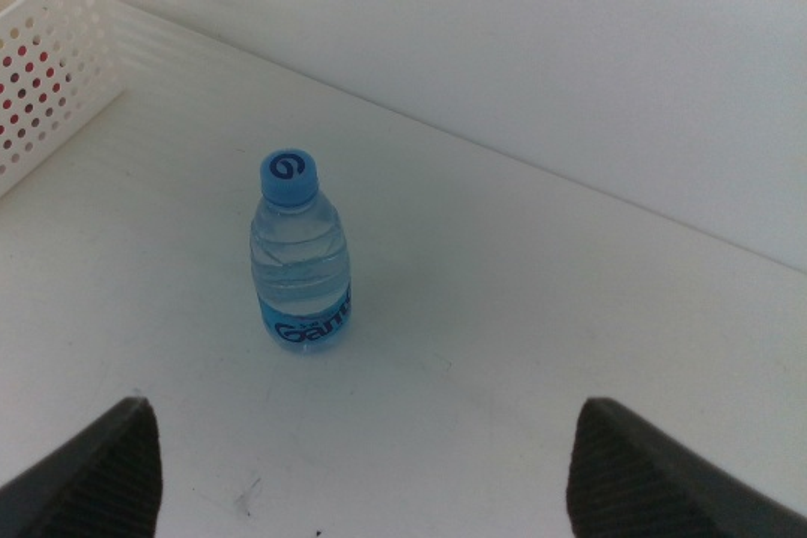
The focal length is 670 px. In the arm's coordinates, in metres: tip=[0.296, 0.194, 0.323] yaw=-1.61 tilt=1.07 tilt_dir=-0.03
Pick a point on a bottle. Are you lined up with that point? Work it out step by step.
Bottle: at (296, 238)
Spot straight below the gripper: below the image
Offset right in the image: about -0.030 m
Offset up in the image: about 0.222 m
Image right, in the arm's axes = (cos(yaw), sin(yaw)) = (cos(-1.61), sin(-1.61)) = (-0.039, -0.999)
Image up, in the arm's axes = (-sin(yaw), cos(yaw)) = (0.999, -0.039)
Move = offset right * image right + offset up * image up = -0.030 * (-0.039, -0.999) + 0.222 * (0.999, -0.039) = (0.223, 0.021) m
Goal = tip + move = (0.296, 0.194) + (0.223, 0.021) = (0.519, 0.215) m
Length of the move = sqrt(0.223^2 + 0.021^2) = 0.224 m
Lined up (within 0.02 m)? 0.224 >= 0.02, so no
